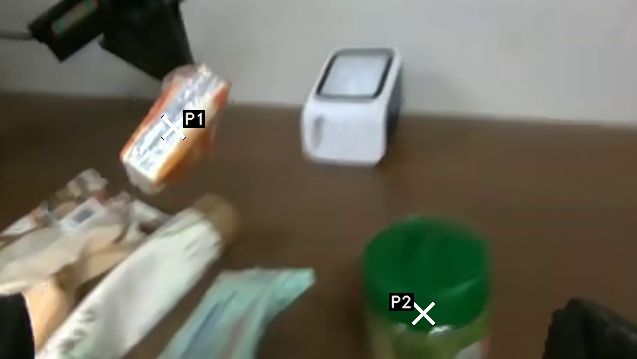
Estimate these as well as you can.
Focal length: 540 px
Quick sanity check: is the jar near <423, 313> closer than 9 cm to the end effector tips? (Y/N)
N
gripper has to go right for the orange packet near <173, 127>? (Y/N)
N
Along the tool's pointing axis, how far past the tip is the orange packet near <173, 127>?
20 cm
